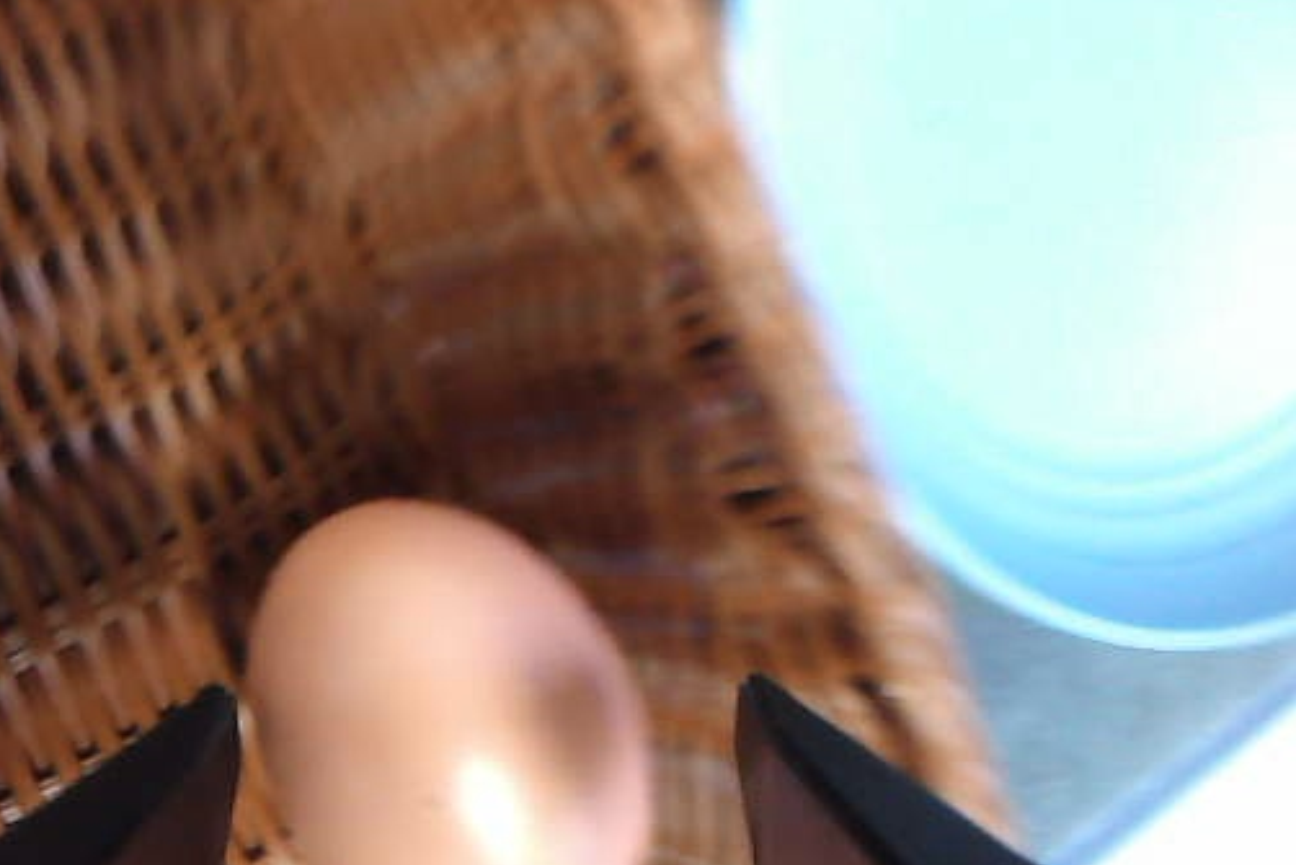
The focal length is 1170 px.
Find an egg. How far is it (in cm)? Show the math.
Pixel: (450, 732)
Edge pixels: (274, 802), (634, 675)
Apparent span = sqrt((634 - 274)^2 + (802 - 675)^2) = 382 px
Physical span: about 4.5 cm
Depth = focal length * physical span / apparent span = 1170 * 4.5 / 382 = 13.8 cm
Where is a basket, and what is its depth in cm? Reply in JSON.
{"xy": [290, 200], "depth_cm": 15.6}
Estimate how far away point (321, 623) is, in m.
0.13
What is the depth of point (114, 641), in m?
0.15
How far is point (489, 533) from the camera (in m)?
0.14
